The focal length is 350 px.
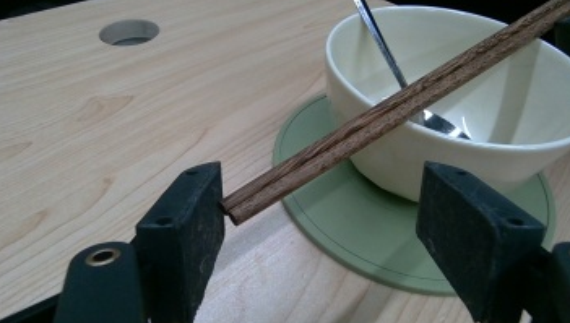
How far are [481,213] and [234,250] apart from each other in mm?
119

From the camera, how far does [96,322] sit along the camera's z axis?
0.05 meters

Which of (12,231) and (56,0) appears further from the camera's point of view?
(56,0)

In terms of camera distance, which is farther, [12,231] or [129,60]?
[129,60]

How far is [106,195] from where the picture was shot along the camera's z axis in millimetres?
186

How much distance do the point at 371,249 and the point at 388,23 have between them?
129mm

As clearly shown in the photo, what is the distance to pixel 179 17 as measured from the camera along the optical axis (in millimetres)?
335

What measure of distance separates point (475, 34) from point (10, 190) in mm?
270

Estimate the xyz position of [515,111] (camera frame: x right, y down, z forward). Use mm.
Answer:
(127, -28, 192)

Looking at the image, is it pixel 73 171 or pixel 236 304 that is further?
pixel 73 171

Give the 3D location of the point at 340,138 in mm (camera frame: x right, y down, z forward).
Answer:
(19, -8, 120)

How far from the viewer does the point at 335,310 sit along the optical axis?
5.86 inches

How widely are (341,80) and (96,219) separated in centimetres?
13.6

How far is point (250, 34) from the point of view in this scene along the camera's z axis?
0.32m

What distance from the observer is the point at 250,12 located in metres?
0.35

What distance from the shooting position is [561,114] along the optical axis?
0.17 m

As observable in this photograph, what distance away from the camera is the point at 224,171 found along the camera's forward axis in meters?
0.20
